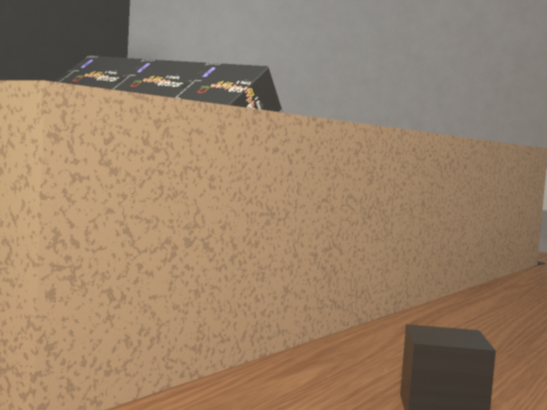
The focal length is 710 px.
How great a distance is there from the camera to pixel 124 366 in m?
0.27

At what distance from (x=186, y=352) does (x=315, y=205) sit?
112 mm

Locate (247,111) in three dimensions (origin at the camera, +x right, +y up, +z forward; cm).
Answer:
(-1.2, 4.2, 31.9)

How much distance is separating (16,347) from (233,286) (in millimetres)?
106

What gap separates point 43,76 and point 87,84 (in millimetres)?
555

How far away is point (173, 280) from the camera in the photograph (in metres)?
0.29

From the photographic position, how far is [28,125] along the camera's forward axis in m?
0.24

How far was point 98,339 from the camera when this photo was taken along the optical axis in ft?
0.86

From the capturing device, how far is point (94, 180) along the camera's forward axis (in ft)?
0.83

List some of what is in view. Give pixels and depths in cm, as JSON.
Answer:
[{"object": "cube", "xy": [447, 376], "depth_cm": 27.4}]

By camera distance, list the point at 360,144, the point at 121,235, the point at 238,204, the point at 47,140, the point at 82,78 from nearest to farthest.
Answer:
the point at 47,140
the point at 121,235
the point at 238,204
the point at 360,144
the point at 82,78

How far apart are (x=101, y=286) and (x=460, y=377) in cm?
14.2

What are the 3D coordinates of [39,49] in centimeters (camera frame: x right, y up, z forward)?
(-35.2, 23.4, 106.4)

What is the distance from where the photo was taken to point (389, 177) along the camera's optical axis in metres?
0.44

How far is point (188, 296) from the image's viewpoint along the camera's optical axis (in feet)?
0.98

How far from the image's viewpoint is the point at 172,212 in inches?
11.29

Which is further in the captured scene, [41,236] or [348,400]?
[348,400]

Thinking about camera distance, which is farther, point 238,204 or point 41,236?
point 238,204
